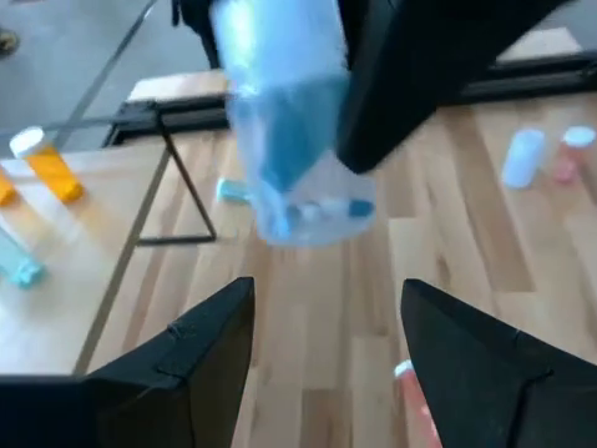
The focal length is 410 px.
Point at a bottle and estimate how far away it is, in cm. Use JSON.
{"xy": [31, 147], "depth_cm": 30.6}
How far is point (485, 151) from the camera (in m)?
0.504
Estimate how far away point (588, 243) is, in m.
0.399
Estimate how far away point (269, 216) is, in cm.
10.5
